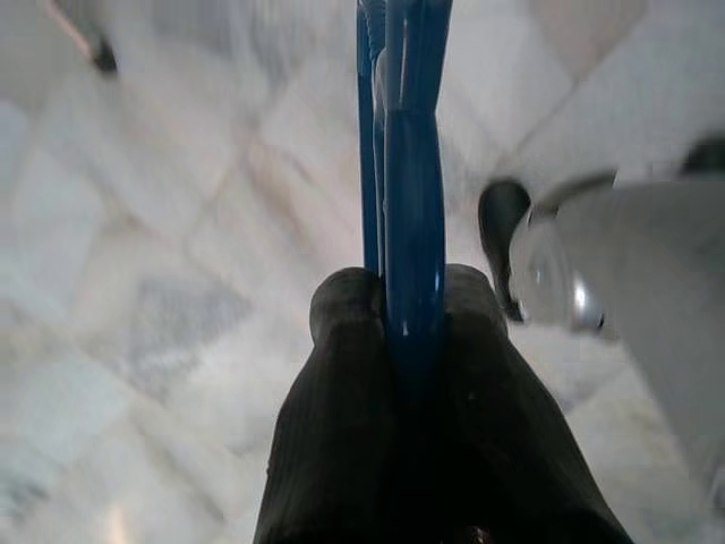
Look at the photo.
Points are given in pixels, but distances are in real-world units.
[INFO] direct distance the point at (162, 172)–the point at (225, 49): 19 centimetres
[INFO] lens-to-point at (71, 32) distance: 60 centimetres
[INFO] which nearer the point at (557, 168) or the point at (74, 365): The point at (557, 168)
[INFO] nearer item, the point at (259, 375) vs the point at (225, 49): The point at (225, 49)
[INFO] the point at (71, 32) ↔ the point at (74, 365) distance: 50 centimetres
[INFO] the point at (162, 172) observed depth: 64 centimetres
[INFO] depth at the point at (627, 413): 63 centimetres
